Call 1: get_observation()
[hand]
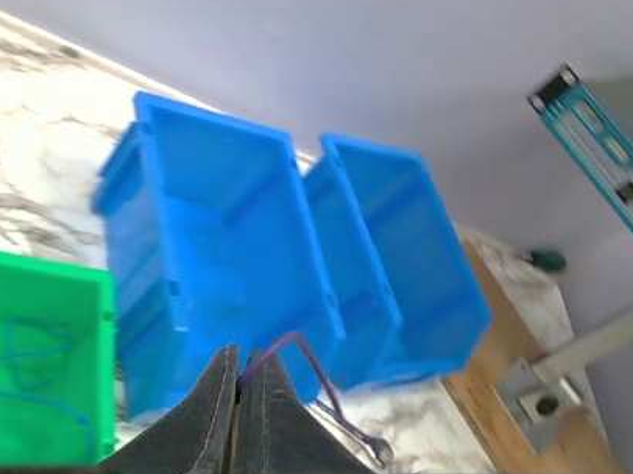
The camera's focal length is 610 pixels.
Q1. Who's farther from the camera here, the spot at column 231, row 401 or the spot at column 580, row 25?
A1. Between the spot at column 231, row 401 and the spot at column 580, row 25, the more distant from the lens is the spot at column 580, row 25.

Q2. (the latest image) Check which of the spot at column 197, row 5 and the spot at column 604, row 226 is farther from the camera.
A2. In terms of distance to the camera, between the spot at column 197, row 5 and the spot at column 604, row 226 the larger belongs to the spot at column 604, row 226.

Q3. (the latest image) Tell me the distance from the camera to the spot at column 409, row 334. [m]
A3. The spot at column 409, row 334 appears at a camera distance of 0.686 m.

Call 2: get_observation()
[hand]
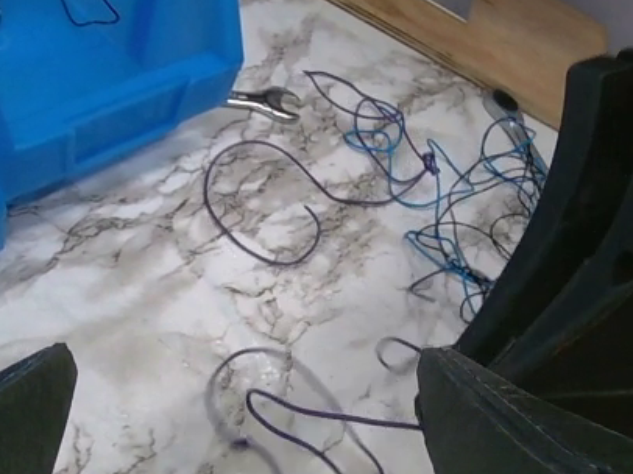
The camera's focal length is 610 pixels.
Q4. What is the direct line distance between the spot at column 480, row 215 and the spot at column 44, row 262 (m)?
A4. Measured point to point, the spot at column 480, row 215 and the spot at column 44, row 262 are 0.304 m apart.

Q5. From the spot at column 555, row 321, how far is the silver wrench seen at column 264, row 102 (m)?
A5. The direct distance between the spot at column 555, row 321 and the silver wrench seen at column 264, row 102 works out to 0.298 m.

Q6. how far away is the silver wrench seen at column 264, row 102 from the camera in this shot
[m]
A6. From where the picture was taken, the silver wrench seen at column 264, row 102 is about 0.420 m away.

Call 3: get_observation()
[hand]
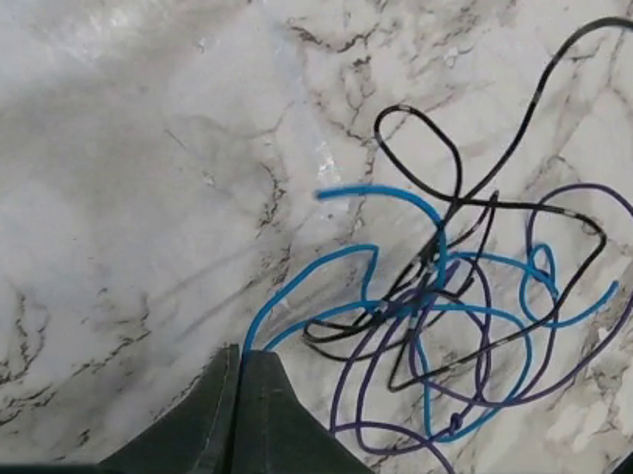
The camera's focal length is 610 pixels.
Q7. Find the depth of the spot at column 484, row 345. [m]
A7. Relative to the camera, the spot at column 484, row 345 sits at a depth of 0.240 m.

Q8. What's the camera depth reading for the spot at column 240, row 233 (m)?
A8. Looking through the camera, the spot at column 240, row 233 is about 0.181 m away.

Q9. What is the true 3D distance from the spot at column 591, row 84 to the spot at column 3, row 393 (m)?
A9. A string stretched from the spot at column 591, row 84 to the spot at column 3, row 393 would measure 0.241 m.

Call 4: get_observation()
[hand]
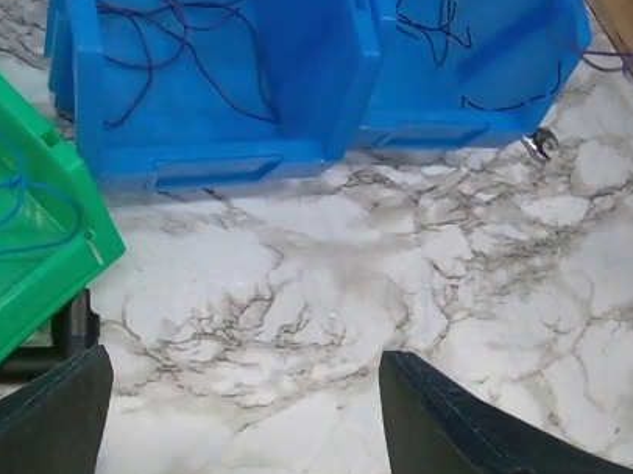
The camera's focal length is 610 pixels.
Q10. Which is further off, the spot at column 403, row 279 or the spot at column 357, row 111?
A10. When the spot at column 403, row 279 and the spot at column 357, row 111 are compared by camera distance, the farther is the spot at column 403, row 279.

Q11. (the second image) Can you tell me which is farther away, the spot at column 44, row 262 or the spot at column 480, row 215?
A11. Of the pair the spot at column 44, row 262 and the spot at column 480, row 215, the one farther out is the spot at column 480, row 215.

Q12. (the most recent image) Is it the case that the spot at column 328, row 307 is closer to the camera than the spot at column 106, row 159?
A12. no

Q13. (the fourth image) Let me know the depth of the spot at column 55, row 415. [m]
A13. The photo places the spot at column 55, row 415 at a depth of 0.101 m.

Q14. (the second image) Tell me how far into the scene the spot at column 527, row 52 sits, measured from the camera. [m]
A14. Seen from the camera, the spot at column 527, row 52 lies at a depth of 0.611 m.

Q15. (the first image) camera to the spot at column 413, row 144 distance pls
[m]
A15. The photo places the spot at column 413, row 144 at a depth of 0.796 m.

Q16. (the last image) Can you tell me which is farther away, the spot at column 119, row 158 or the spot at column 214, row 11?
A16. Of the spot at column 119, row 158 and the spot at column 214, row 11, the more distant from the viewpoint is the spot at column 214, row 11.

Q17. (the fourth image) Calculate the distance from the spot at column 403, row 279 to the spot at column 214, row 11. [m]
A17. The direct distance between the spot at column 403, row 279 and the spot at column 214, row 11 works out to 0.220 m.

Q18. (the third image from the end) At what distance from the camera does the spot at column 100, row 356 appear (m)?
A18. The distance from the camera to the spot at column 100, row 356 is 0.273 m.

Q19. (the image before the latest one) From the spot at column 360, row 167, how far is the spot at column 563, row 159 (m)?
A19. As the crow flies, the spot at column 360, row 167 to the spot at column 563, row 159 is 0.099 m.

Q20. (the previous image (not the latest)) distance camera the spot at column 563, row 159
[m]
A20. The distance between the lens and the spot at column 563, row 159 is 0.253 m.

